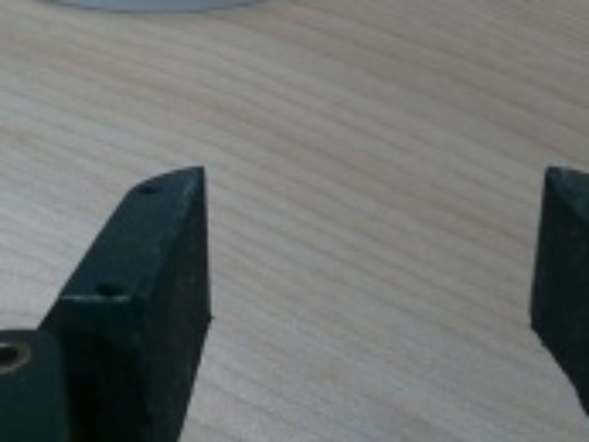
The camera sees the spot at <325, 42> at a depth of 0.21 metres.
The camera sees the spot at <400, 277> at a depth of 0.17 metres.
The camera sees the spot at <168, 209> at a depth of 0.09 metres.
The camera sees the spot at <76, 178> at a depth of 0.19 metres.
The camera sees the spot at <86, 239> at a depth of 0.18 metres.
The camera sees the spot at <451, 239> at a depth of 0.18 metres.
